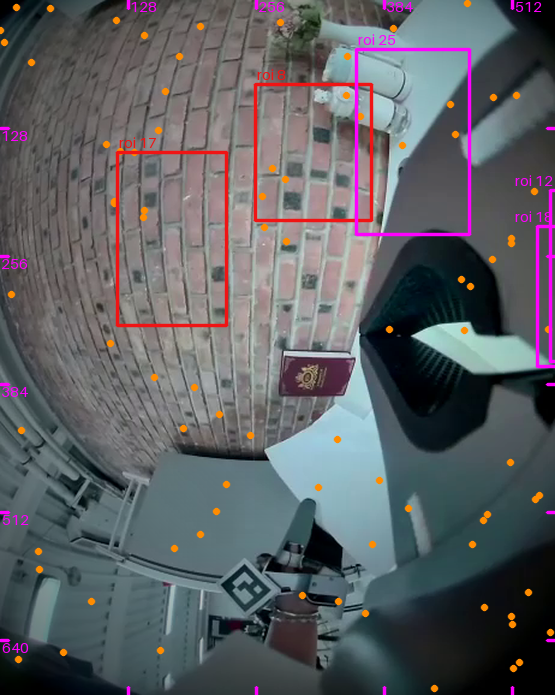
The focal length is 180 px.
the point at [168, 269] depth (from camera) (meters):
0.40
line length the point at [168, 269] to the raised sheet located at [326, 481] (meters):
0.55
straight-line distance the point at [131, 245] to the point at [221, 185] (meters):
0.28
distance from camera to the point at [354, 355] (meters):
0.53
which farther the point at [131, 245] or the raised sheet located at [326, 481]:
point at [131, 245]
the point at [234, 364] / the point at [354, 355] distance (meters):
0.37
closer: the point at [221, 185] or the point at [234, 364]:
point at [221, 185]
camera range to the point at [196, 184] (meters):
0.30
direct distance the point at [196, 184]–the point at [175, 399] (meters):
0.69
